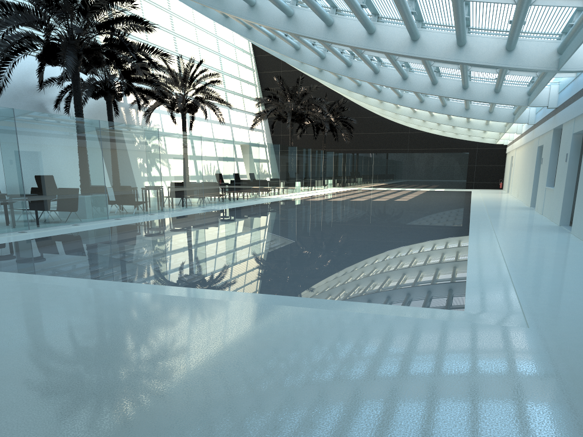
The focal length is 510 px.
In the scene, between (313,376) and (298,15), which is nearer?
(313,376)

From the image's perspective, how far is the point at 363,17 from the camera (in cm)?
1087

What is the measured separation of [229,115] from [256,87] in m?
7.30

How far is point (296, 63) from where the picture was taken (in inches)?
991

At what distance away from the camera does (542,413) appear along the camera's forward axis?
112 inches

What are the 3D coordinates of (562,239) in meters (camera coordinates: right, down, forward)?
(5.63, 0.44, 10.80)

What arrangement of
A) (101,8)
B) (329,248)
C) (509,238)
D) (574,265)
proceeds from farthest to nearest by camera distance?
1. (101,8)
2. (509,238)
3. (329,248)
4. (574,265)

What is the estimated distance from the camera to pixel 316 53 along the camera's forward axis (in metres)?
17.7

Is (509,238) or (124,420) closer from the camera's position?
(124,420)

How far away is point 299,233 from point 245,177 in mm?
12166

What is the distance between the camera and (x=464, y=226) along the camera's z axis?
13724 millimetres

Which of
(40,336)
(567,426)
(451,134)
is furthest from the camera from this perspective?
(451,134)

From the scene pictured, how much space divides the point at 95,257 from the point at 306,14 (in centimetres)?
734

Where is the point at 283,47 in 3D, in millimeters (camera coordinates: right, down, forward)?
(-288, -5730, 18997)

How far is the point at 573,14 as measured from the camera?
971 cm

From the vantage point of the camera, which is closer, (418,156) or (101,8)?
(101,8)

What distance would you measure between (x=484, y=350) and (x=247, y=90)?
4056 cm

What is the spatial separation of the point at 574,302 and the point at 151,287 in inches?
191

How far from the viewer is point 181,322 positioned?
15.3ft

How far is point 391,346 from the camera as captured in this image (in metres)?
4.02

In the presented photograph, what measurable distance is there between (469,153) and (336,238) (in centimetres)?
3259

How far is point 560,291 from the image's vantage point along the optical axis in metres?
6.00

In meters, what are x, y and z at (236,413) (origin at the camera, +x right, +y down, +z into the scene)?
(-0.32, 1.12, 2.83)
